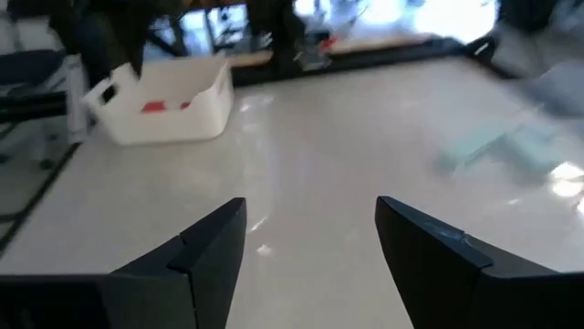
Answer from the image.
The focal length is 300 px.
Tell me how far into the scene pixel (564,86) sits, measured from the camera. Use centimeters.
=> 38.1 cm.
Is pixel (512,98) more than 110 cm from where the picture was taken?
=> No.
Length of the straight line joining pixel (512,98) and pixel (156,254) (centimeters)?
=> 55.8 cm.
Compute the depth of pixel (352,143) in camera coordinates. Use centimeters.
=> 41.6 cm.
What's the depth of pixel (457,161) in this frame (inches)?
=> 14.2 in.
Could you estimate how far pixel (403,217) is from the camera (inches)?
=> 3.6 in.
